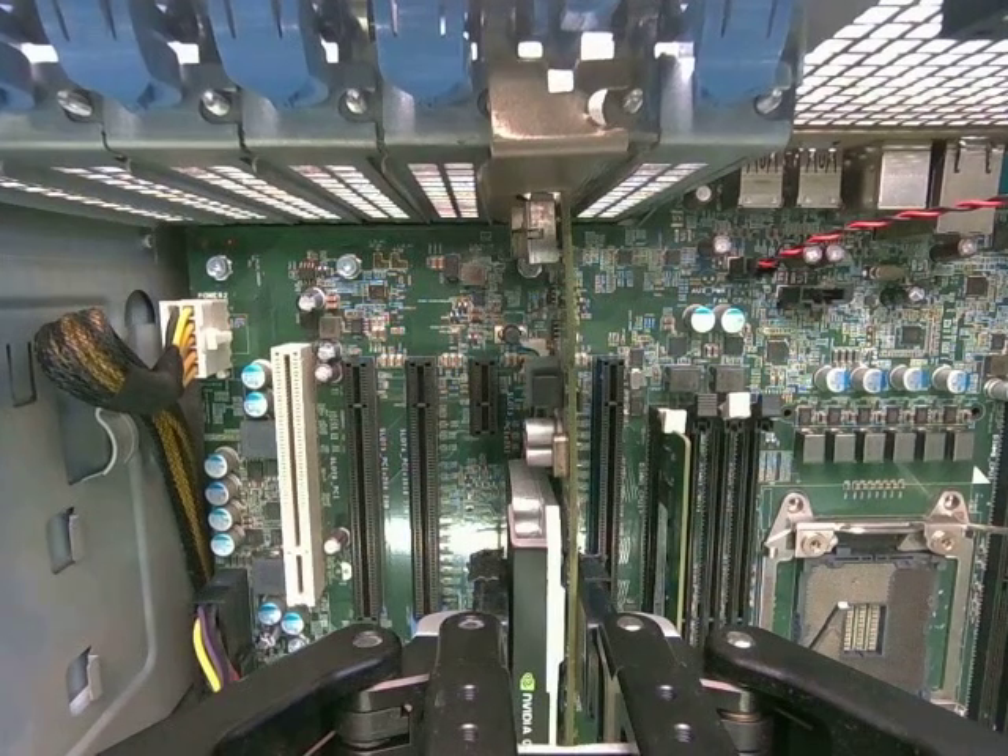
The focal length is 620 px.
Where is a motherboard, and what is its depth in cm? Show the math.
Position in the image: (785, 437)
Edge pixels: (205, 413), (997, 469)
Apparent size = √((997 − 205)² + (469 − 413)²) = 794 px
Real size ≈ 27.6 cm
Depth = focal length × real size ÷ apparent size = 620 × 27.6 ÷ 794 = 21.6 cm
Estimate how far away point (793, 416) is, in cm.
21.3
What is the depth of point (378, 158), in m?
0.101
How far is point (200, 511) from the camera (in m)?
0.206
